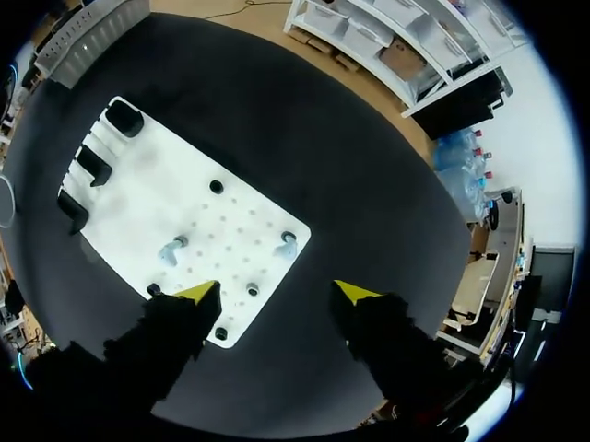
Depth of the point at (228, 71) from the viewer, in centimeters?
About 18.1 centimeters from the camera.
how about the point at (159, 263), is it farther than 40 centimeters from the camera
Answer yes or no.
no
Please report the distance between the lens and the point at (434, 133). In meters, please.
I'd say 1.161 meters.
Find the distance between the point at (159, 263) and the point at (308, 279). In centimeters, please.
About 15.0 centimeters.
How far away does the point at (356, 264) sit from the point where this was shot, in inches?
Estimated at 8.1 inches.
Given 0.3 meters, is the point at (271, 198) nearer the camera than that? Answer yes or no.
yes
